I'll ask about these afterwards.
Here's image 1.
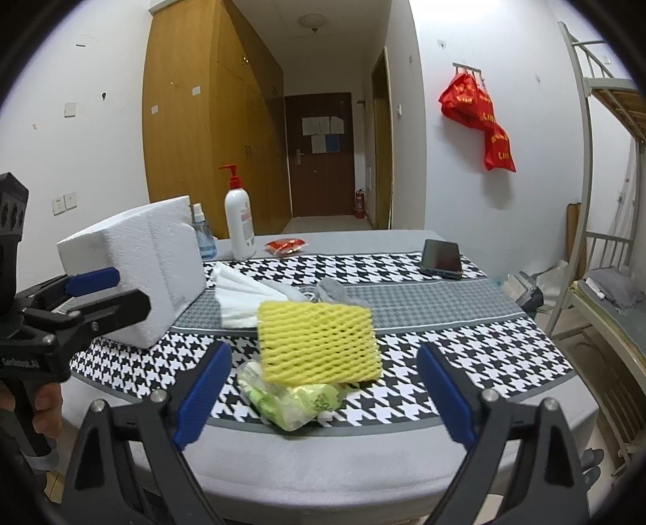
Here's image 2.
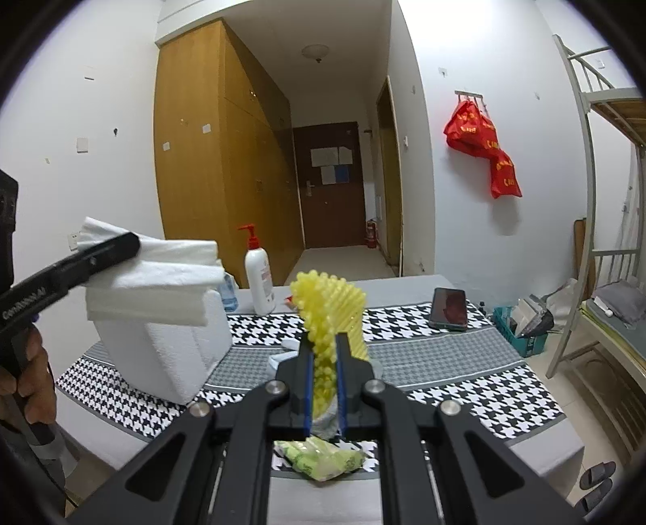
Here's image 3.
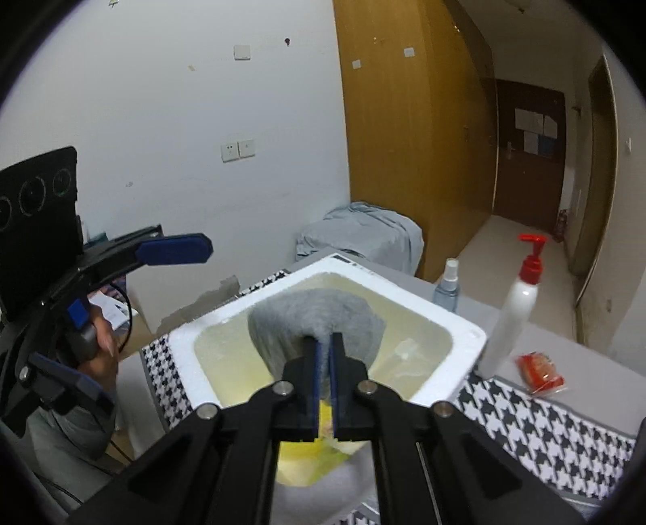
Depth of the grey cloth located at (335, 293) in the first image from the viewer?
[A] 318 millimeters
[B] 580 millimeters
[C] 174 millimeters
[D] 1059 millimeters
A
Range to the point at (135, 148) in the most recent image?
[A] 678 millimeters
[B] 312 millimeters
A
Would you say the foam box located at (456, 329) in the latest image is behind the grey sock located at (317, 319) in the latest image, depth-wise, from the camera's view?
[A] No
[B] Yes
B
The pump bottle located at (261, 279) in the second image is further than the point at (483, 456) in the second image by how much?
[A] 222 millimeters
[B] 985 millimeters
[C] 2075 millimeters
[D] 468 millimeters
D
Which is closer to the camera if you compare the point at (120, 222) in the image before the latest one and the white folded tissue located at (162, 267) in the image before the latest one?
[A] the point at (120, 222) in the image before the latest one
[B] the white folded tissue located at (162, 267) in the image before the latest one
B
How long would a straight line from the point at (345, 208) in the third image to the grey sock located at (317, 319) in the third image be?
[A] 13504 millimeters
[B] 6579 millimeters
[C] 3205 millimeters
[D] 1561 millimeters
D
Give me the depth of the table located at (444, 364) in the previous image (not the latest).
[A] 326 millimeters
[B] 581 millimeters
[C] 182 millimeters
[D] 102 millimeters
A
